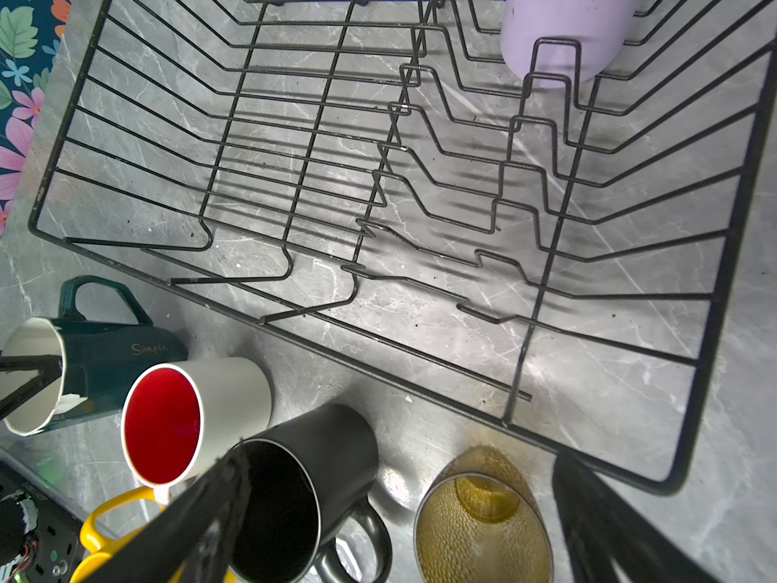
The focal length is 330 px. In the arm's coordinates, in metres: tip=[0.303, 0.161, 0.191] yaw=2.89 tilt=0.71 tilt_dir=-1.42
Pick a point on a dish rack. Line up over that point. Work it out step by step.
Dish rack: pixel (486, 235)
Spot straight below the gripper: (465, 388)
Offset right in the picture: about 0.023 m
Offset up in the picture: about 0.115 m
Picture right, in the arm's axes = (cos(yaw), sin(yaw)) = (cos(2.89), sin(2.89)) = (-0.969, 0.249)
Picture up, in the arm's axes = (-sin(yaw), cos(yaw)) = (-0.249, -0.969)
Move = offset right * picture right + offset up * picture up = 0.023 * (-0.969, 0.249) + 0.115 * (-0.249, -0.969) = (-0.051, -0.106) m
Goal = tip + move = (0.303, 0.161) + (-0.051, -0.106) = (0.252, 0.055) m
Length of the move = sqrt((-0.051)^2 + (-0.106)^2) = 0.118 m
Lined up before the move (within 0.02 m)? 0.118 >= 0.02, so no
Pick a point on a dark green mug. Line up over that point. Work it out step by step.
Dark green mug: pixel (107, 353)
Spot straight below the gripper: (465, 388)
Offset right in the picture: about -0.283 m
Offset up in the picture: about 0.028 m
Picture right, in the arm's axes = (cos(yaw), sin(yaw)) = (cos(2.89), sin(2.89)) = (-0.969, 0.249)
Picture up, in the arm's axes = (-sin(yaw), cos(yaw)) = (-0.249, -0.969)
Move = offset right * picture right + offset up * picture up = -0.283 * (-0.969, 0.249) + 0.028 * (-0.249, -0.969) = (0.267, -0.098) m
Goal = tip + move = (0.303, 0.161) + (0.267, -0.098) = (0.570, 0.063) m
Length of the move = sqrt(0.267^2 + (-0.098)^2) = 0.284 m
Lined up before the move (within 0.02 m)? 0.284 >= 0.02, so no
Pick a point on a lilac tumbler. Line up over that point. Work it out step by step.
Lilac tumbler: pixel (589, 21)
Spot straight below the gripper: (465, 388)
Offset right in the picture: about 0.091 m
Offset up in the picture: about 0.205 m
Picture right, in the arm's axes = (cos(yaw), sin(yaw)) = (cos(2.89), sin(2.89)) = (-0.969, 0.249)
Picture up, in the arm's axes = (-sin(yaw), cos(yaw)) = (-0.249, -0.969)
Move = offset right * picture right + offset up * picture up = 0.091 * (-0.969, 0.249) + 0.205 * (-0.249, -0.969) = (-0.139, -0.176) m
Goal = tip + move = (0.303, 0.161) + (-0.139, -0.176) = (0.164, -0.015) m
Length of the move = sqrt((-0.139)^2 + (-0.176)^2) = 0.224 m
Lined up before the move (within 0.02 m)? 0.224 >= 0.02, so no
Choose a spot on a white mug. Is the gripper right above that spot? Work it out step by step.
White mug: pixel (214, 402)
Spot straight below the gripper: (465, 388)
Offset right in the picture: about -0.181 m
Offset up in the picture: about -0.006 m
Picture right, in the arm's axes = (cos(yaw), sin(yaw)) = (cos(2.89), sin(2.89)) = (-0.969, 0.249)
Picture up, in the arm's axes = (-sin(yaw), cos(yaw)) = (-0.249, -0.969)
Move = offset right * picture right + offset up * picture up = -0.181 * (-0.969, 0.249) + (-0.006) * (-0.249, -0.969) = (0.177, -0.039) m
Goal = tip + move = (0.303, 0.161) + (0.177, -0.039) = (0.480, 0.122) m
Length of the move = sqrt(0.177^2 + (-0.039)^2) = 0.181 m
Lined up (within 0.02 m)? 0.181 >= 0.02, so no
